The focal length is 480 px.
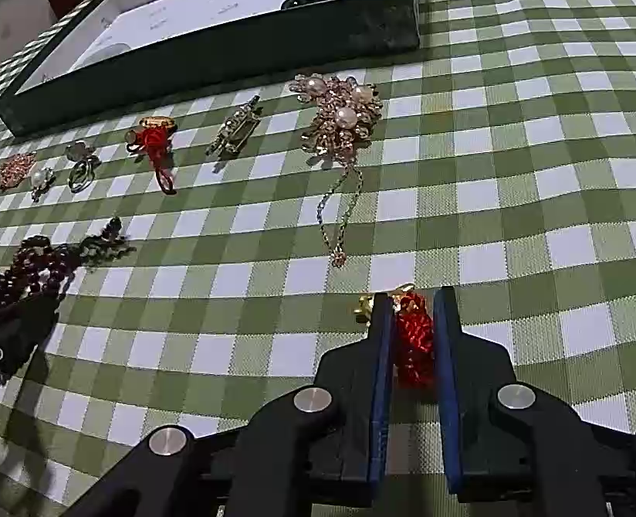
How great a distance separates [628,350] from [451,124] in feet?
0.38

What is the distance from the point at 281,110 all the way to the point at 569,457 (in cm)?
20.0

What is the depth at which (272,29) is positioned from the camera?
0.22 meters

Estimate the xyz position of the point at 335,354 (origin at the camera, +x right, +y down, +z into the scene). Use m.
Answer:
(0.003, 0.020, 0.100)

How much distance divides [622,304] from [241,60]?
220mm

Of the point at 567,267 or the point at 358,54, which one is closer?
the point at 567,267

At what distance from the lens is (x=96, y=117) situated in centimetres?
29.0

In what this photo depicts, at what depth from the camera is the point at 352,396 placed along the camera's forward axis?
0.289 feet

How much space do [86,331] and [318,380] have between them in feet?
0.42

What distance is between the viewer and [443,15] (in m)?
0.24

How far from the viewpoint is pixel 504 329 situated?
0.415 ft

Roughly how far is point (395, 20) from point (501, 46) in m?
0.06

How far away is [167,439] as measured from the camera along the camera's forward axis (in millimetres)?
76

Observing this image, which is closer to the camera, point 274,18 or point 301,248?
point 301,248

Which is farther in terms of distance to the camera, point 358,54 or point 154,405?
point 358,54

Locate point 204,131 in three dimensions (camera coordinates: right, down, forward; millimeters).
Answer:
(-60, -63, 233)

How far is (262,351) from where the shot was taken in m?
0.15

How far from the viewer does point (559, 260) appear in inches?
5.19

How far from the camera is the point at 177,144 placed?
23.5 centimetres

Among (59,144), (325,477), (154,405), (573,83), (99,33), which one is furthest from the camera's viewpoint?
(99,33)

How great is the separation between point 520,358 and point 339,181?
96 millimetres

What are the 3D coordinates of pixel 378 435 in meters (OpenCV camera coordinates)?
(0.009, 0.031, 0.078)

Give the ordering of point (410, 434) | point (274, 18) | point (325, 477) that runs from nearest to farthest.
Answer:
1. point (325, 477)
2. point (410, 434)
3. point (274, 18)
